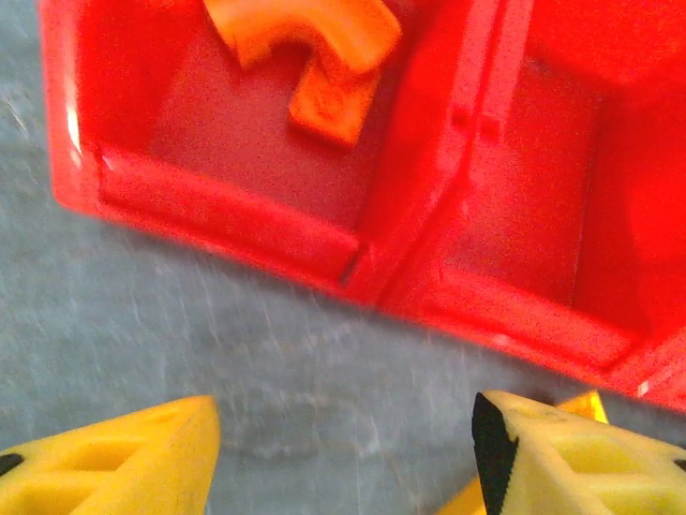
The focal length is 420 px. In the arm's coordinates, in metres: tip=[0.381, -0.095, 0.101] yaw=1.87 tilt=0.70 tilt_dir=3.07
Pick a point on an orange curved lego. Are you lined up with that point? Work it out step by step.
Orange curved lego: pixel (341, 26)
Where the gripper would land if lowered straight down: (283, 381)
Error right in the image ≈ 0.018 m
Error up in the image ≈ 0.149 m
Image right, in the arm's axes = (cos(yaw), sin(yaw)) = (cos(1.87), sin(1.87)) = (-0.295, 0.956)
Image up, in the arm's axes = (-sin(yaw), cos(yaw)) = (-0.956, -0.295)
Move = error right · image right + error up · image up = 0.018 · (-0.295, 0.956) + 0.149 · (-0.956, -0.295) = (-0.148, -0.027) m
New position = tip + move = (0.381, -0.095) + (-0.148, -0.027) = (0.233, -0.122) m
Distance to move = √((-0.148)² + (-0.027)²) = 0.150 m
Lined up (within 0.02 m)? 0.150 ≥ 0.02, so no
